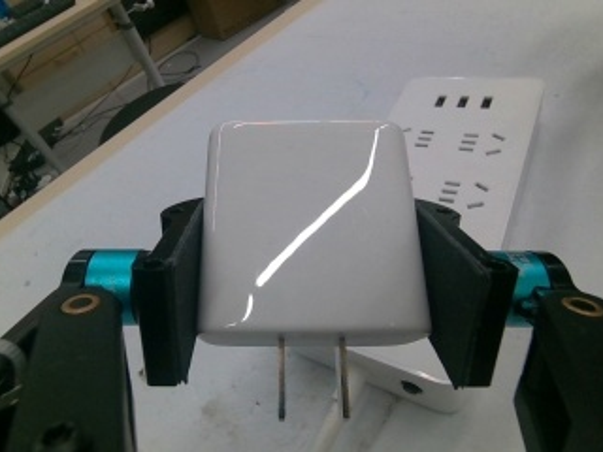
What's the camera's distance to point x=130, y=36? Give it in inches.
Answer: roughly 65.4in
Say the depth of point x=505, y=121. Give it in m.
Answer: roughly 0.248m
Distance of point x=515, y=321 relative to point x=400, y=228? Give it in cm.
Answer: roughly 2.8cm
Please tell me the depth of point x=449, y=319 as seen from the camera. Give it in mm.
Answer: roughly 82mm
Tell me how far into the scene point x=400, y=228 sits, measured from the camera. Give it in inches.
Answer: roughly 3.7in
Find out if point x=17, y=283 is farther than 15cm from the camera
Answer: yes
